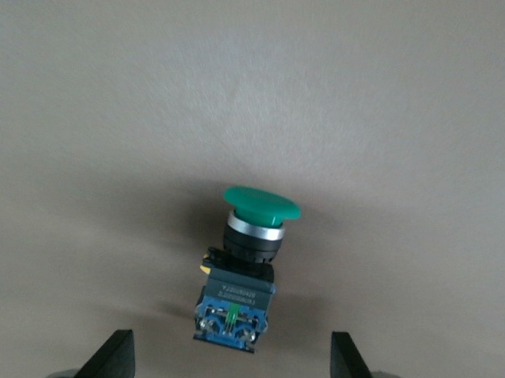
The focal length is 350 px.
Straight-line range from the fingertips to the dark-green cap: 6.5 centimetres.
